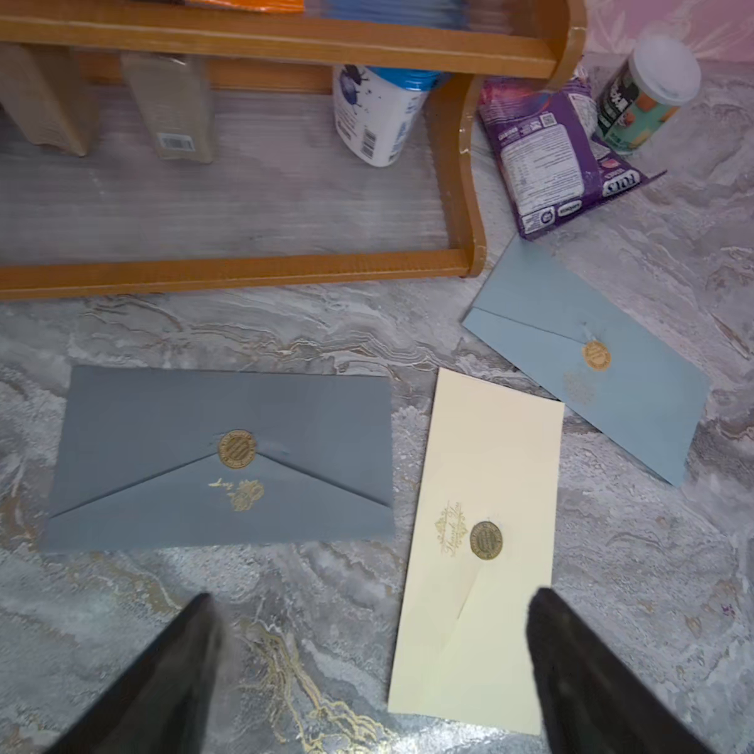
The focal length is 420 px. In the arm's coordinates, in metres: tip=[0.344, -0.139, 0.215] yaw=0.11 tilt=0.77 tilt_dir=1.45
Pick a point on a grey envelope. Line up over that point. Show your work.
Grey envelope: at (221, 456)
Going straight down, the gripper lands at: (310, 536)
Error right in the image ≈ -0.062 m
Error up in the image ≈ 0.049 m
Image right, in the arm's axes = (cos(yaw), sin(yaw)) = (cos(0.11), sin(0.11)) = (0.994, 0.110)
Image up, in the arm's axes = (-sin(yaw), cos(yaw)) = (-0.110, 0.994)
Move = error right × image right + error up × image up = -0.062 × (0.994, 0.110) + 0.049 × (-0.110, 0.994) = (-0.067, 0.042) m
Goal = tip + move = (0.344, -0.139) + (-0.067, 0.042) = (0.277, -0.097) m
Length of the move = √((-0.067)² + 0.042²) = 0.079 m
Lined up to begin with (within 0.02 m)? 0.079 ≥ 0.02, so no
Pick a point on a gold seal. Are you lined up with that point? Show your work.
Gold seal: at (486, 540)
Going straight down, the gripper lands at: (310, 536)
Error right in the image ≈ 0.128 m
Error up in the image ≈ -0.004 m
Image right, in the arm's axes = (cos(yaw), sin(yaw)) = (cos(0.11), sin(0.11)) = (0.994, 0.110)
Image up, in the arm's axes = (-sin(yaw), cos(yaw)) = (-0.110, 0.994)
Move = error right × image right + error up × image up = 0.128 × (0.994, 0.110) + (-0.004) × (-0.110, 0.994) = (0.128, 0.010) m
Goal = tip + move = (0.344, -0.139) + (0.128, 0.010) = (0.472, -0.129) m
Length of the move = √(0.128² + 0.010²) = 0.128 m
Lined up (within 0.02 m)? 0.128 ≥ 0.02, so no
